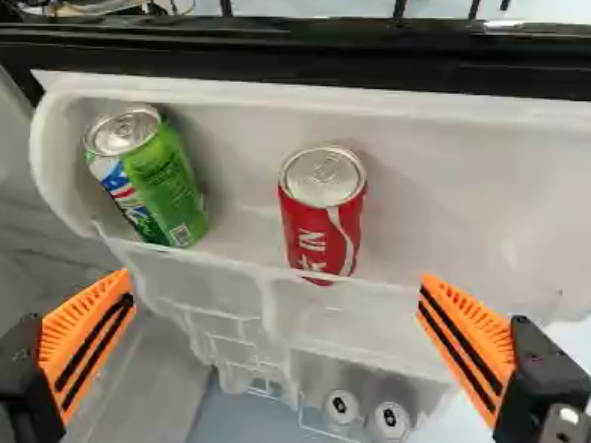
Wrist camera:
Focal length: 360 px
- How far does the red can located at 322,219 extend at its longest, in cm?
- Approx. 9.1 cm
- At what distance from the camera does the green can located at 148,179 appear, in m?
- Approx. 0.246 m
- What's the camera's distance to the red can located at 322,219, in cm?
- Approx. 21.8 cm
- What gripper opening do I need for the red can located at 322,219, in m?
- Approx. 0.050 m
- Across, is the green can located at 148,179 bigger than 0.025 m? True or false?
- True
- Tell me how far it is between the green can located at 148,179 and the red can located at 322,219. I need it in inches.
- Approx. 4.8 in
